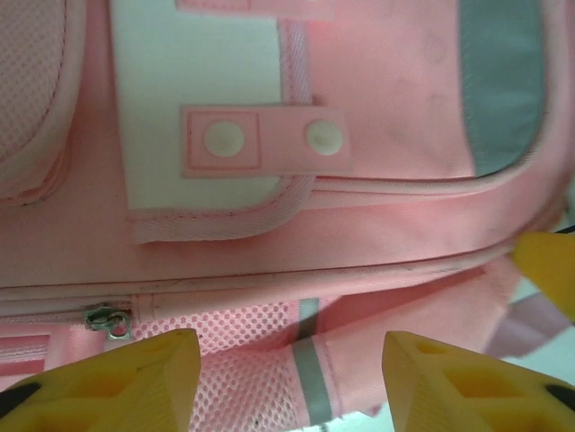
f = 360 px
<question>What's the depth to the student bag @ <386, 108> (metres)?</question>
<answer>about 0.132 metres</answer>
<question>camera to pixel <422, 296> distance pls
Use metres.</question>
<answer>about 0.145 metres</answer>
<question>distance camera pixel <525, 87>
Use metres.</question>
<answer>about 0.145 metres</answer>
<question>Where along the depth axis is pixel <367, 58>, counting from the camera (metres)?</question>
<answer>about 0.131 metres</answer>
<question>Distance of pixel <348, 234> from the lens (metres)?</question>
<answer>about 0.129 metres</answer>
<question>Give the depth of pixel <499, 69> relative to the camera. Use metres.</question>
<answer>about 0.142 metres</answer>
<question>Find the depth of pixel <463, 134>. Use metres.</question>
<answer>about 0.139 metres</answer>
